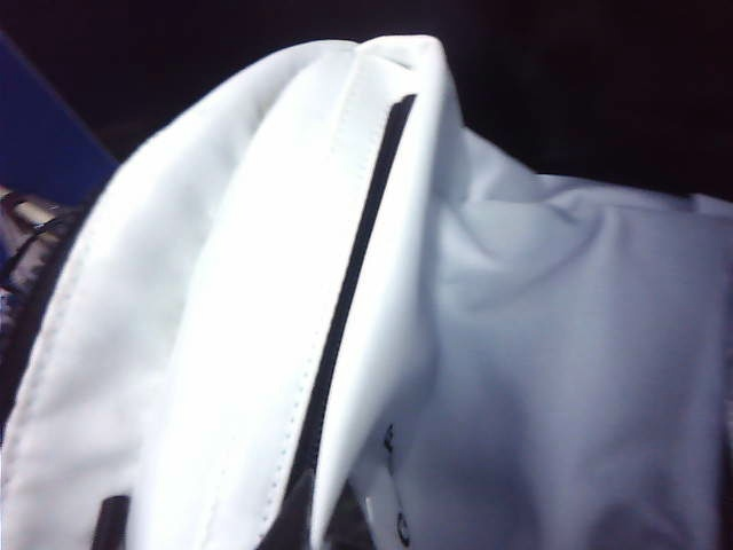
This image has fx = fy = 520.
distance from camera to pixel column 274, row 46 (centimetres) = 28.3
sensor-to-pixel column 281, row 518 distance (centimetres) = 8.0
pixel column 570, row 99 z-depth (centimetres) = 25.4
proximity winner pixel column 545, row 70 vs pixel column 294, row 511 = pixel column 294, row 511
